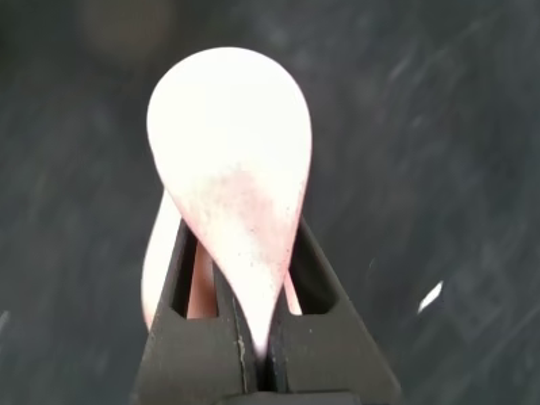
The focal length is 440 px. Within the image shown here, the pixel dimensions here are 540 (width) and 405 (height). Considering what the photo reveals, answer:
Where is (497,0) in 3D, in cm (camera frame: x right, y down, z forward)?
(13.5, -12.2, 28.5)

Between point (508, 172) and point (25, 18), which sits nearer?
point (25, 18)

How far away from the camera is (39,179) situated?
183mm

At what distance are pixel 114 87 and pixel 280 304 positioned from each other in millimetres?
147

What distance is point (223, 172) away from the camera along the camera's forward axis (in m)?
0.097

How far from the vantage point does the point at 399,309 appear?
0.274 metres

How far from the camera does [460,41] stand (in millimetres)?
276

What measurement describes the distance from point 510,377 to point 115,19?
1.071 feet

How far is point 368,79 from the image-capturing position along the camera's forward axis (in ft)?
0.825

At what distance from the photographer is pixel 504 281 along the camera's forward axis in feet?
1.008

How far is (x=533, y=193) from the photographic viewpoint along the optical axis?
1.022ft

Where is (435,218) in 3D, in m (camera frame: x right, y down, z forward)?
(0.096, 0.010, 0.279)

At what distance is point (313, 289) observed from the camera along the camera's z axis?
9.8cm

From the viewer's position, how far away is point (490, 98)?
0.289 metres

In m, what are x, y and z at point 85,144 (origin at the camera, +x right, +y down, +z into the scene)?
(-0.084, -0.027, 0.190)

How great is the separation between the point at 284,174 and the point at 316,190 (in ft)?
0.473

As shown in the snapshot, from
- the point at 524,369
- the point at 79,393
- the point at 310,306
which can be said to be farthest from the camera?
the point at 524,369

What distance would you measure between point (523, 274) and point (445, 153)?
0.102 m

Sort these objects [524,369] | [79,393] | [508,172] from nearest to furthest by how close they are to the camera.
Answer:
1. [79,393]
2. [508,172]
3. [524,369]

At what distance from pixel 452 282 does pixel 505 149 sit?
8.9cm

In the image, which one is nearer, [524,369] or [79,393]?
[79,393]

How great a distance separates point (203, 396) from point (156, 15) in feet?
0.592

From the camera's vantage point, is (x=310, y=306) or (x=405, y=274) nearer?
(x=310, y=306)
